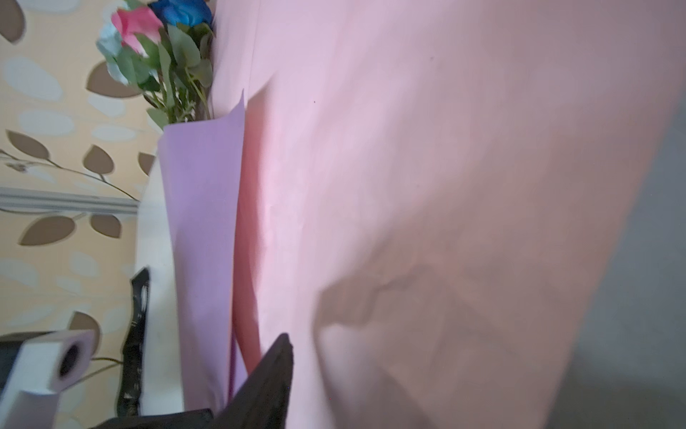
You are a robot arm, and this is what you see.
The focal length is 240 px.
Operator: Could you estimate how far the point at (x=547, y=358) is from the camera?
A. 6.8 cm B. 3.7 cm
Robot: A. 6.8 cm
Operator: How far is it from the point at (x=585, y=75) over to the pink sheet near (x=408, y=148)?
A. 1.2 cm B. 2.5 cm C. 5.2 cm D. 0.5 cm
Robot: C. 5.2 cm
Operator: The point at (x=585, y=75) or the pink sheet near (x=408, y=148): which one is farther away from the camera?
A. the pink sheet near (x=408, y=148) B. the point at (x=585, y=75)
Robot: A. the pink sheet near (x=408, y=148)
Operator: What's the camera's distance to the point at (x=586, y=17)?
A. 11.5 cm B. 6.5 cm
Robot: B. 6.5 cm
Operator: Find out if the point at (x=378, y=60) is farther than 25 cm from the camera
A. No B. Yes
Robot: A. No
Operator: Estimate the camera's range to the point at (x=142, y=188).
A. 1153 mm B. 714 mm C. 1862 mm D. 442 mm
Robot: B. 714 mm
